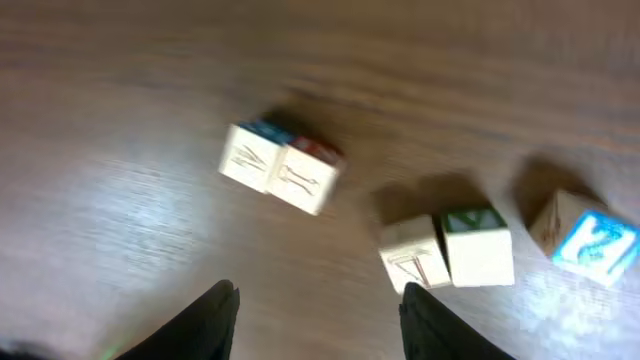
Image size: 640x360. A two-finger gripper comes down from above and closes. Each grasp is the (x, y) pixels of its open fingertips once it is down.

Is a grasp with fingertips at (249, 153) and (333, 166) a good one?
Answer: No

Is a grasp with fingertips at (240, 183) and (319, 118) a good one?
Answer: Yes

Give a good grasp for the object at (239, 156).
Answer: [[260, 205], [301, 98]]

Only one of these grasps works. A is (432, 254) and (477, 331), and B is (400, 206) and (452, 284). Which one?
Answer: B

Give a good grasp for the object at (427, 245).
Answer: [[370, 236], [517, 237]]

